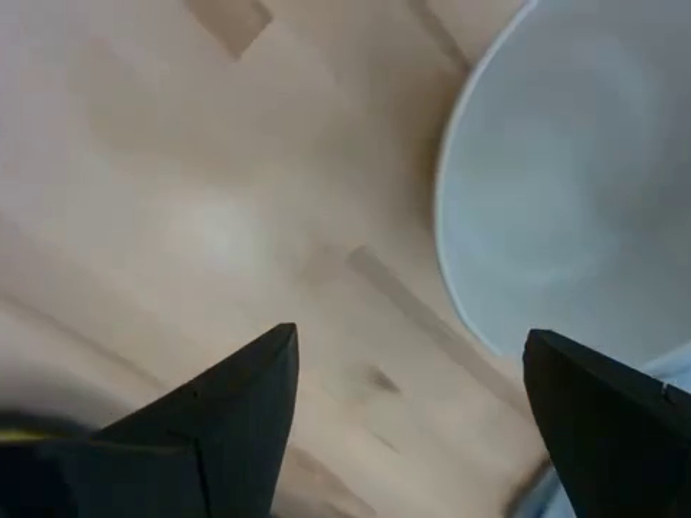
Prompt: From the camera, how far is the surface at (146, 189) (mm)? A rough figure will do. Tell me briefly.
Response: Estimated at 233 mm.

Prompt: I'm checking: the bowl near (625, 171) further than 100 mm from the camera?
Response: yep

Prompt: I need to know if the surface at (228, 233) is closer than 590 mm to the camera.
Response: yep

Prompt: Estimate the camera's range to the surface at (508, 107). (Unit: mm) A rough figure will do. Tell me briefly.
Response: 253 mm or so.

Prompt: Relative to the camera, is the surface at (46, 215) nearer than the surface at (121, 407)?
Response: yep

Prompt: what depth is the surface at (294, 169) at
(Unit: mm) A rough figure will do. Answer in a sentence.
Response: The surface at (294, 169) sits about 243 mm away.

